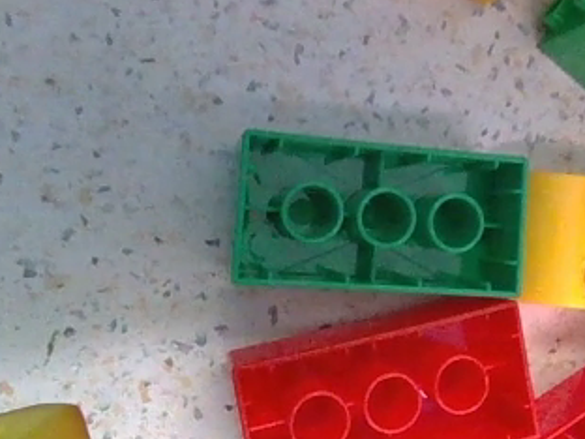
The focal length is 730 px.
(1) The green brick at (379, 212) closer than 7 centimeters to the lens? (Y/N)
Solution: N.
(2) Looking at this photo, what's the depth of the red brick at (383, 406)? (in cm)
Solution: 15.9 centimeters.
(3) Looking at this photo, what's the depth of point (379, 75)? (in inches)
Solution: 7.0 inches.
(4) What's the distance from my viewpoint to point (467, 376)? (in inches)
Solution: 6.3 inches.
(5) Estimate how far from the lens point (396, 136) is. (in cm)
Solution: 17.9 centimeters.
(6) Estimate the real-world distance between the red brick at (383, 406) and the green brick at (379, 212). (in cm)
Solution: 4.2 centimeters.
